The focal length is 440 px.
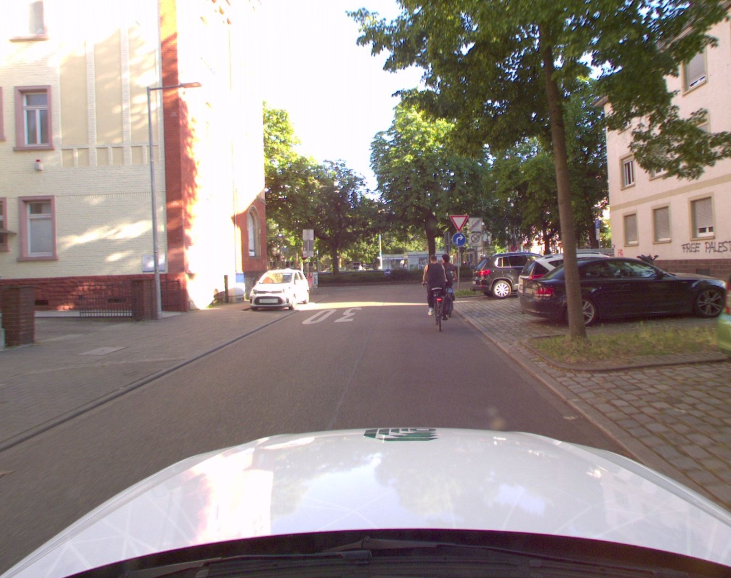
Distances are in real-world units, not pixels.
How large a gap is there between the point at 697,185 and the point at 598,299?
12.6 m

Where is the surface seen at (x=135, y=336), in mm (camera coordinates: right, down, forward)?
(-5273, 1056, 10661)

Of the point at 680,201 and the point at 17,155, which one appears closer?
the point at 17,155

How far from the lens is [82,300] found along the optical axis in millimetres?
16651

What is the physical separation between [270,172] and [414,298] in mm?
14143

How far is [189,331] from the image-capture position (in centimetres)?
1146

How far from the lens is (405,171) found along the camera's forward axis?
3174cm

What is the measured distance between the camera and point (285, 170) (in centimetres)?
2752

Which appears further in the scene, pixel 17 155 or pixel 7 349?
pixel 17 155

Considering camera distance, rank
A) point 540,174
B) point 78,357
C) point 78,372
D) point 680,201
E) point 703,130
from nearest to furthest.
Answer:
point 703,130 → point 78,372 → point 78,357 → point 680,201 → point 540,174

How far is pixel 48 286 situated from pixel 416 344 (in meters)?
15.1

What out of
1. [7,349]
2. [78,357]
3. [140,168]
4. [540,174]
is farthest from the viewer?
[540,174]

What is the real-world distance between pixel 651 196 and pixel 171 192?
2101 cm

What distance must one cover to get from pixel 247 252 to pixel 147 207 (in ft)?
21.4

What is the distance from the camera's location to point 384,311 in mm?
13998

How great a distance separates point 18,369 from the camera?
7.48 m

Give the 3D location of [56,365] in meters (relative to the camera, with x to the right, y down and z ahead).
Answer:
(-5.06, 1.22, 7.73)

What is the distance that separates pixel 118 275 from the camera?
16.6 metres

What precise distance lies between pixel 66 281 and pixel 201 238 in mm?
4789

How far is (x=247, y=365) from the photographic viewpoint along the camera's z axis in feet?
24.1

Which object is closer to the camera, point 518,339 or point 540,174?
point 518,339

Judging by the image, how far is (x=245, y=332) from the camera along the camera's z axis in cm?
1107

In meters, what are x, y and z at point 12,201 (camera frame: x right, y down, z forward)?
(-12.75, -3.20, 16.73)
